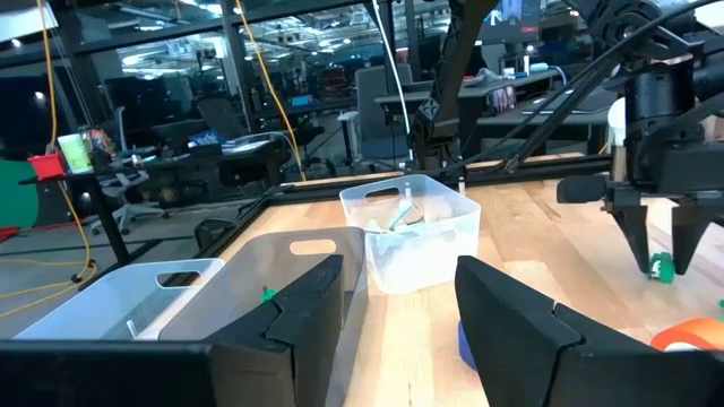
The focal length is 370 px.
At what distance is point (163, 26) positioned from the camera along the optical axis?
352.7 centimetres

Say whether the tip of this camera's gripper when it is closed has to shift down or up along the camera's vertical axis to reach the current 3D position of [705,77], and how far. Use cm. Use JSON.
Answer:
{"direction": "up", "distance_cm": 13.5}

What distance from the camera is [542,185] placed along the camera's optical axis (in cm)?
73.3

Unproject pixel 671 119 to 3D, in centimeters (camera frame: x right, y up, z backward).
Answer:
(28.9, 8.3, -34.2)

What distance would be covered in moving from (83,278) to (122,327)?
3.155 m

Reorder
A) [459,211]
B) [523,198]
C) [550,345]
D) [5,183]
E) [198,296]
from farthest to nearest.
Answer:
1. [5,183]
2. [523,198]
3. [459,211]
4. [198,296]
5. [550,345]

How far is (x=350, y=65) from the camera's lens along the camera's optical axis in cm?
352.1

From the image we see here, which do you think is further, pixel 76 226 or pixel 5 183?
pixel 76 226

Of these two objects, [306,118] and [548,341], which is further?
[306,118]

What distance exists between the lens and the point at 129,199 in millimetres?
4057

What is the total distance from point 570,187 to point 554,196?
0.986 ft

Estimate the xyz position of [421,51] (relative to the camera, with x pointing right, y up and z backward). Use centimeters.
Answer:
(48.0, 133.2, -311.9)

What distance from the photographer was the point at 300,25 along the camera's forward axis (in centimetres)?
340.3

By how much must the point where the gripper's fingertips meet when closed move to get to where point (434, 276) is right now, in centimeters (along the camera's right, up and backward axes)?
(7.5, -6.5, -33.7)

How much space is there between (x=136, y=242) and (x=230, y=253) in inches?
125.57

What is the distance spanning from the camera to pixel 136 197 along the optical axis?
4055mm

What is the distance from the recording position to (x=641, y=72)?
358 mm

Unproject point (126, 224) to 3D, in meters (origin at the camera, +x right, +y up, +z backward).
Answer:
(-2.472, -0.178, -3.756)

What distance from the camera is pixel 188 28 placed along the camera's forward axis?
3.502 meters

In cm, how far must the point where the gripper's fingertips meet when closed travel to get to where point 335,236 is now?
34.0

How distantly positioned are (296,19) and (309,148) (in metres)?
1.194

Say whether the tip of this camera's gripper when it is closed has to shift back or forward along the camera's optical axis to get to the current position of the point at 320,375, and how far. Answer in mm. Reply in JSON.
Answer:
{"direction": "back", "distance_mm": 30}

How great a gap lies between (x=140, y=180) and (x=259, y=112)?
1.499 m

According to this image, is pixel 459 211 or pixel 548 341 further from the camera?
pixel 459 211

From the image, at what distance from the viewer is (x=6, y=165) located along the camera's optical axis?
3064 mm

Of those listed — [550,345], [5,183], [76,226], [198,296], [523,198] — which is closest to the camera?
[550,345]

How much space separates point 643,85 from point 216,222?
0.685 metres
